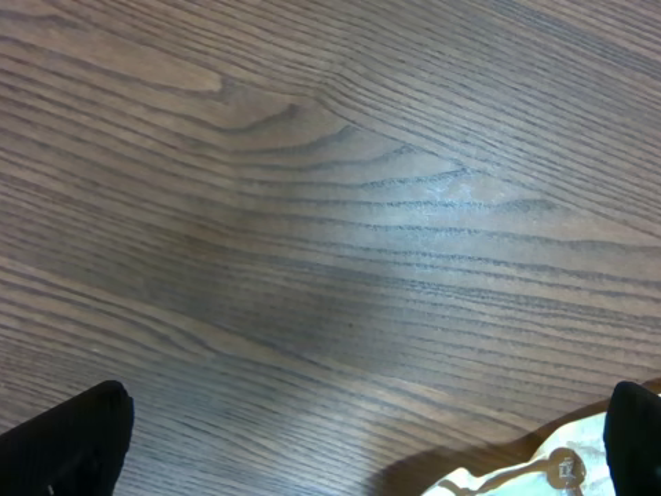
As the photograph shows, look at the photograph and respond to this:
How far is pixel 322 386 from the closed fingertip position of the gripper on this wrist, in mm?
157

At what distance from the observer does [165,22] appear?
23.4 centimetres

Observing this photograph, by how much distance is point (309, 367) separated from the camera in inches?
9.63

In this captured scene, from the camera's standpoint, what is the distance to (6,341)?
9.50 inches

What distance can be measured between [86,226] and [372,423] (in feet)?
0.606

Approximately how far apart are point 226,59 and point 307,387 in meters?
0.179

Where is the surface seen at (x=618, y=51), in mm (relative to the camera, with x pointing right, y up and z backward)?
(160, 109, -235)

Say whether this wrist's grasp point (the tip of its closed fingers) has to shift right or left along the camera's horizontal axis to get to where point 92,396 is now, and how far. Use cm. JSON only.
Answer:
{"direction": "left", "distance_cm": 5.0}

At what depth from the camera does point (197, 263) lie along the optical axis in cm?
24.0

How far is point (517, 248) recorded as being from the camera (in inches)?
9.51

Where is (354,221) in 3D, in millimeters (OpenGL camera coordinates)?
(13, 14, -240)

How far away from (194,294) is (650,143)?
265 millimetres

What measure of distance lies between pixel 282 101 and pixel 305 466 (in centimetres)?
19.8

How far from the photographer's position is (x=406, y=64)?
0.235m

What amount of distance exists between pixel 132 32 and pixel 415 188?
165mm

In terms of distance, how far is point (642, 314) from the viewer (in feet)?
0.803

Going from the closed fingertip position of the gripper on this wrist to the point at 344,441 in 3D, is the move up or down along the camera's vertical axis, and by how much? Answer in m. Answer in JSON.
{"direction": "down", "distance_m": 0.074}

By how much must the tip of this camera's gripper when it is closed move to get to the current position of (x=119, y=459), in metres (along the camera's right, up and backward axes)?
(-0.049, -0.009, 0.001)

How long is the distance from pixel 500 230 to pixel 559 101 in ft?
0.257

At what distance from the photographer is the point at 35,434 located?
72 mm

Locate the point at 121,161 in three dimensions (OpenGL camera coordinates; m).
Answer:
(-0.107, 0.044, -0.237)

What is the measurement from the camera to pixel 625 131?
238 millimetres
